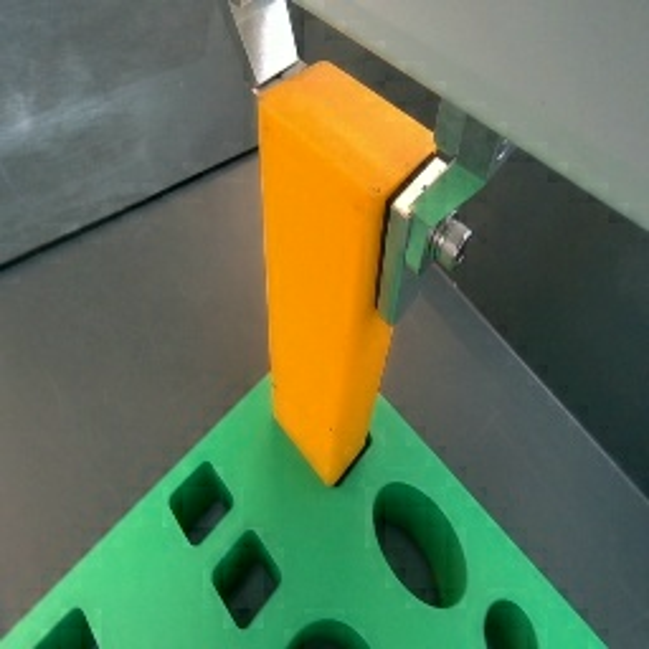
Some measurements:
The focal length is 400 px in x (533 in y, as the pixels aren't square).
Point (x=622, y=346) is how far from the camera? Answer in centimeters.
27.0 cm
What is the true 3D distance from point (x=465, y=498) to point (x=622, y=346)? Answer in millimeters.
150 mm
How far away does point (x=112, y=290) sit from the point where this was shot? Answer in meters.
0.337 m
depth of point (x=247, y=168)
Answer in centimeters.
42.5 cm
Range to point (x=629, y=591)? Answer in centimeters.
25.0 cm
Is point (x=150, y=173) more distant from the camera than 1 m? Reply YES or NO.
NO
